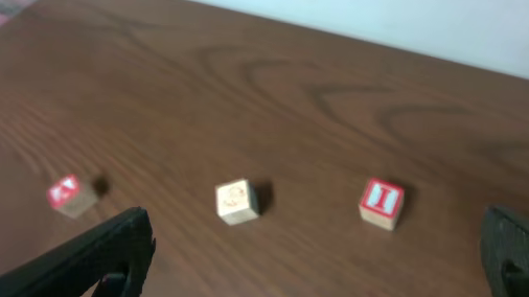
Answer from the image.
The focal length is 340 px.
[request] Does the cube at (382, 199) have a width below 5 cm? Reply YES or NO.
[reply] YES
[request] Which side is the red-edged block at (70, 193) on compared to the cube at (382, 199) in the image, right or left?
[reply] Left
